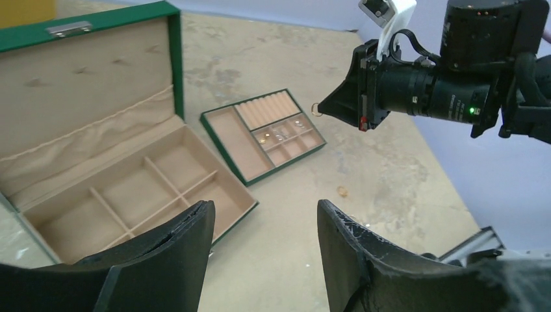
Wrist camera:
pixel x=477, y=235 distance from viewpoint = 69.3 cm
pixel x=326, y=137 distance from viewpoint = 63.5 cm
pixel x=59, y=104 distance from viewpoint = 28.0 cm
pixel x=0, y=91 distance from viewpoint = 23.7 cm
pixel x=82, y=57 distance from viewpoint = 27.1 cm
pixel x=286, y=233 distance from viewpoint = 48.1 cm
3D distance between pixel x=477, y=235 and pixel x=289, y=210 = 52.5 cm
pixel x=289, y=210 distance from lens = 50.5 cm
